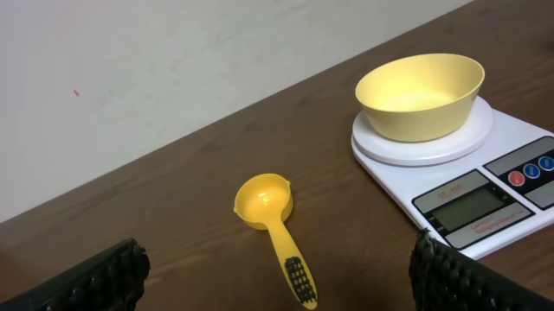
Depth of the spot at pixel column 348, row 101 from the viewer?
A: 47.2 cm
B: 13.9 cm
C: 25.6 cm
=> A: 47.2 cm
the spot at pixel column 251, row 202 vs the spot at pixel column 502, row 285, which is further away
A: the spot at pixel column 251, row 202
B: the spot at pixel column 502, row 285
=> A: the spot at pixel column 251, row 202
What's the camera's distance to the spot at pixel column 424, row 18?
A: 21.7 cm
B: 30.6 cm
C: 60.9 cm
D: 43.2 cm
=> C: 60.9 cm
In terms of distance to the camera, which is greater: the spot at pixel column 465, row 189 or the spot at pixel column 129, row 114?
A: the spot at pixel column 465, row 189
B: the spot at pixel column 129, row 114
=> B: the spot at pixel column 129, row 114
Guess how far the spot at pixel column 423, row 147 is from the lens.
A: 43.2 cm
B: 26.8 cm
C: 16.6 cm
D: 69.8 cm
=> B: 26.8 cm
